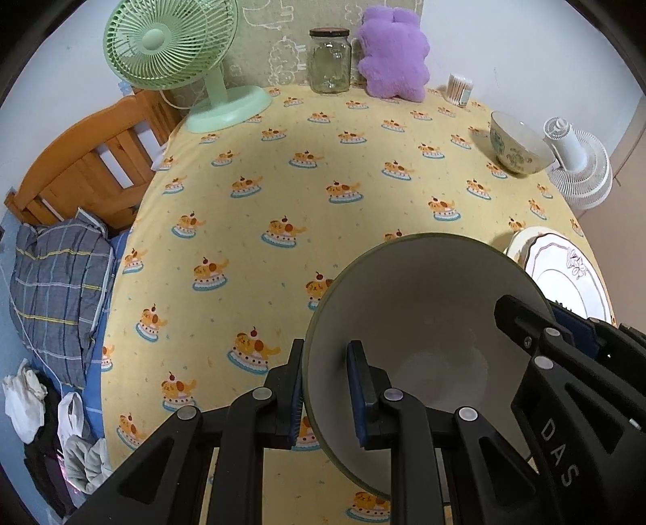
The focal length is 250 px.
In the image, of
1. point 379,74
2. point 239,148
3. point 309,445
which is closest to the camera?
point 309,445

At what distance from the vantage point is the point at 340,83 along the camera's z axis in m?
0.357

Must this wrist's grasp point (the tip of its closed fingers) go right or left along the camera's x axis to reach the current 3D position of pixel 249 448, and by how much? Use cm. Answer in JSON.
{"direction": "left", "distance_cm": 1.9}

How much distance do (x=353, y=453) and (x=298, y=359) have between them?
4.7 cm

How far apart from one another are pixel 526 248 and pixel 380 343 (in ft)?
0.576

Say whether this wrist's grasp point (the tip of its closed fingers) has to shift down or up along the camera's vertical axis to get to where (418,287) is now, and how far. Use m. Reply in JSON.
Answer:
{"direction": "up", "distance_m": 0.032}

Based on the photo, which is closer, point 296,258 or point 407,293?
point 407,293

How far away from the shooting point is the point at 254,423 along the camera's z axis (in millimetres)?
62

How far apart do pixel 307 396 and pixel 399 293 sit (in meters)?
0.076

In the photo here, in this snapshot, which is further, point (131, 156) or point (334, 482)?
point (131, 156)

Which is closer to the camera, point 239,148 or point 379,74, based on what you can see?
point 239,148

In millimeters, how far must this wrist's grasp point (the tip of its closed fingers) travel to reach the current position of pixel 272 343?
77

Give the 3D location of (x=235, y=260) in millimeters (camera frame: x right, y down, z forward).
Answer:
(-86, -20, 225)

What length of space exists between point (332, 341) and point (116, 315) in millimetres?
248

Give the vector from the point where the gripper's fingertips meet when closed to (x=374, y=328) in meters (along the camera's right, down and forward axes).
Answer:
(0.027, -0.009, 0.003)

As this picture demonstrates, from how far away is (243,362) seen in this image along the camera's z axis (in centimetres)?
18.6

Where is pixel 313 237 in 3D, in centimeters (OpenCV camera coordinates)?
(-1.1, -4.3, 23.4)

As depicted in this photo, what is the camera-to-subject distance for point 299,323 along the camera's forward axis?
0.200 meters

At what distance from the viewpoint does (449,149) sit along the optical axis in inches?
11.86

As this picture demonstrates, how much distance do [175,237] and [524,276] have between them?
1.008ft

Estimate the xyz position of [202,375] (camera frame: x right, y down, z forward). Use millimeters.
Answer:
(-103, 78, 180)

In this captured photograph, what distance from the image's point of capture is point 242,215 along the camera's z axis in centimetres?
24.7

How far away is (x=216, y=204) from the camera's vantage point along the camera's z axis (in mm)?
256

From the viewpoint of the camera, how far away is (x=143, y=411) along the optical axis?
0.528ft

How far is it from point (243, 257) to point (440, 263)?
0.570ft

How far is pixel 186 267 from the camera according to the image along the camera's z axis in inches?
8.76

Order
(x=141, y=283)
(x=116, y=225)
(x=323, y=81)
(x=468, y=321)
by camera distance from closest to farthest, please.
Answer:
(x=468, y=321) → (x=141, y=283) → (x=323, y=81) → (x=116, y=225)
